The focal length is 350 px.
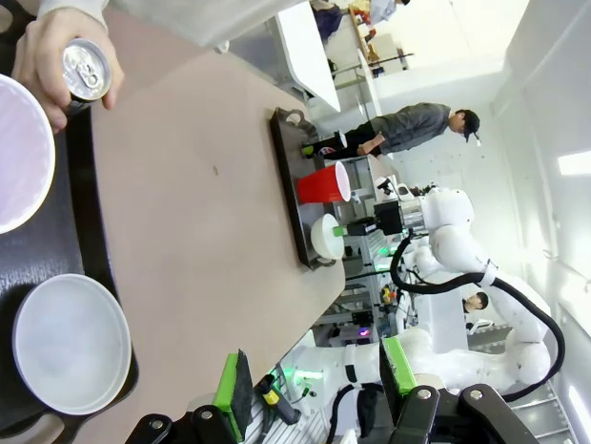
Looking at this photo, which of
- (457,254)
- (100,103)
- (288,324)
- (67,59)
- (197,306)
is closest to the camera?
(67,59)

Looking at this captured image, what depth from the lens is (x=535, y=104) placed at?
284.5 centimetres

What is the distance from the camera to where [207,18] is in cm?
49.0

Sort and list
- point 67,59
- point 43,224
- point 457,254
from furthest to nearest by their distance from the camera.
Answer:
point 457,254
point 43,224
point 67,59

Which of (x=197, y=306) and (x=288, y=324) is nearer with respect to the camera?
(x=197, y=306)

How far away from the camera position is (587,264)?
2.28 metres

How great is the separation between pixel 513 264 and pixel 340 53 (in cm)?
324.6

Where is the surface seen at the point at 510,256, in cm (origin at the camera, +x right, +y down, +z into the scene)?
(264.4, 41.1, 367.9)

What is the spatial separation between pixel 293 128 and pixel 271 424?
30.01 inches

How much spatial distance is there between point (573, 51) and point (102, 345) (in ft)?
11.23

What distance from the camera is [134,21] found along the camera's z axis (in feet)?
1.32

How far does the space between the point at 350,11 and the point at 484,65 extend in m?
1.61

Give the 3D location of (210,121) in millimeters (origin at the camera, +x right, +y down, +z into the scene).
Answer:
(-143, -168, 553)

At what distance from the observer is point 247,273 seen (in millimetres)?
573

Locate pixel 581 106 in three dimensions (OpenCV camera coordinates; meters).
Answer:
(2.413, -0.991, 2.075)

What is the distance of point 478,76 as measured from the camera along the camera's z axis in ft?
10.62

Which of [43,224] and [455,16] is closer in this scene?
[43,224]

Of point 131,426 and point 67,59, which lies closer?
point 67,59

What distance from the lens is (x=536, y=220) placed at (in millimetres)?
3235

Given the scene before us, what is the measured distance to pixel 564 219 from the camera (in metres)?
2.65

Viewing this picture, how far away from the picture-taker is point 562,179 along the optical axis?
260.8 cm

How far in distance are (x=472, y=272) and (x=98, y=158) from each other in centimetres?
76.3

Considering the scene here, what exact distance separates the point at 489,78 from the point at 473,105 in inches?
19.65
